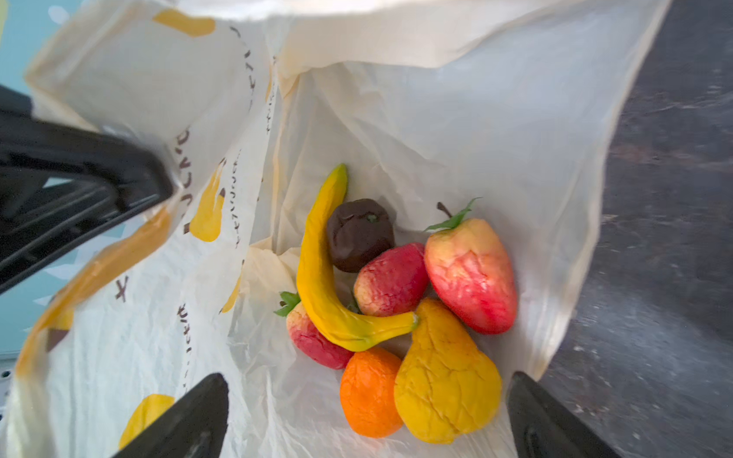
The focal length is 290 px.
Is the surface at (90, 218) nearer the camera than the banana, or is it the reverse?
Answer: surface at (90, 218)
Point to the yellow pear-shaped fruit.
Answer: (447, 380)
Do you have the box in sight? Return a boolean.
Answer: False
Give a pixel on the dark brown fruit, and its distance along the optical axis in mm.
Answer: (359, 232), 243 millimetres
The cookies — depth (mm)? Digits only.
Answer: Not visible
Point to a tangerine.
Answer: (369, 393)
